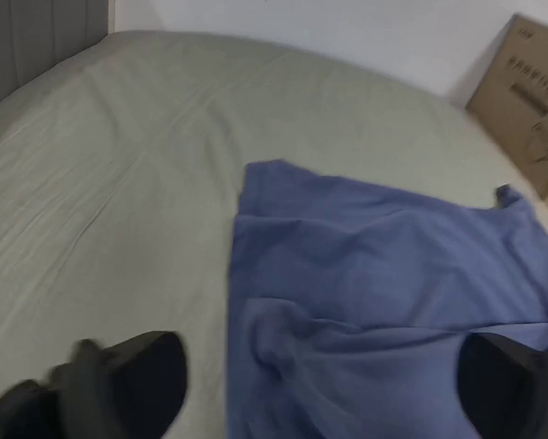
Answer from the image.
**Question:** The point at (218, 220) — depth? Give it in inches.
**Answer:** 11.0in

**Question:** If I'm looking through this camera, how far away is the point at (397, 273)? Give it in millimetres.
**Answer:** 256mm

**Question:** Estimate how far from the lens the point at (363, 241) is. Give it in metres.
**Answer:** 0.277m

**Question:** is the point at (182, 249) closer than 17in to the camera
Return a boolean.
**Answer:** true

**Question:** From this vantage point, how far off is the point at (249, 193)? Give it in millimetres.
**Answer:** 303mm

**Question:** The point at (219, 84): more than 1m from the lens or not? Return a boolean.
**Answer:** false

